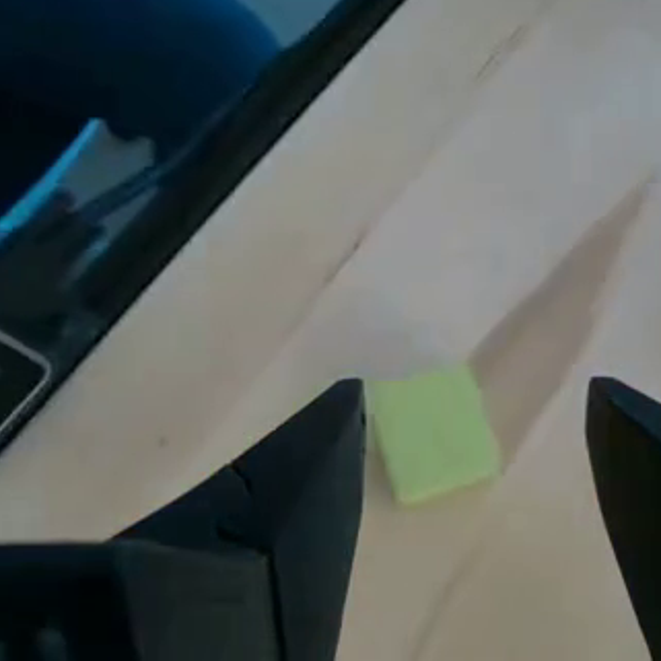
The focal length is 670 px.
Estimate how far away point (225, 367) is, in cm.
21.7
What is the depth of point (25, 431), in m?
0.21
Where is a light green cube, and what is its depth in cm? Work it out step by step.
Position in the image: (437, 443)
Endpoints: (415, 377), (452, 488)
Span in the image = √((452 - 415)² + (488 - 377)²) = 117 px
Actual span ≈ 3.3 cm
Depth = focal length · actual span / span in the image = 670 · 3.3 / 117 = 18.9 cm
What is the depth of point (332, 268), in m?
0.23
